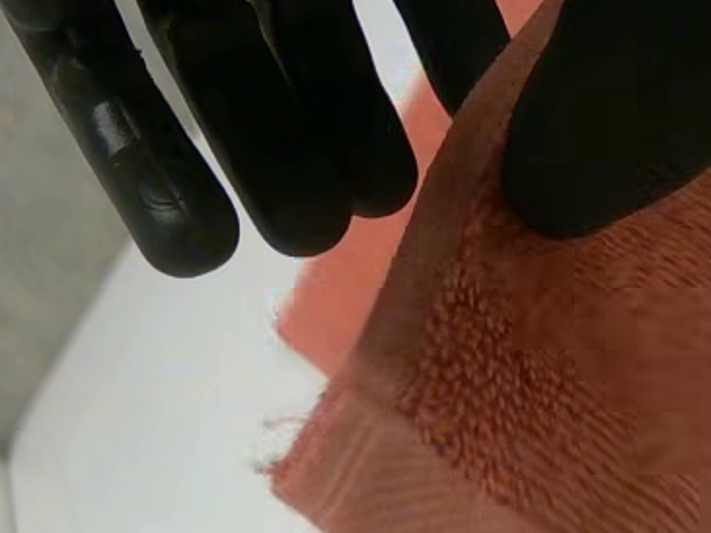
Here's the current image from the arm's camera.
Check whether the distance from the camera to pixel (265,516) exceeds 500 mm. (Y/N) N.
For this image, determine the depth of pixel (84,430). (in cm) Roughly 55.7 cm.
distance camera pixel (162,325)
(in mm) Roughly 535 mm.
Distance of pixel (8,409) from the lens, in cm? Roughly 70.1 cm.
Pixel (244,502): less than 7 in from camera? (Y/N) N.
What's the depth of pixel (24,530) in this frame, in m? Roughly 0.564 m.
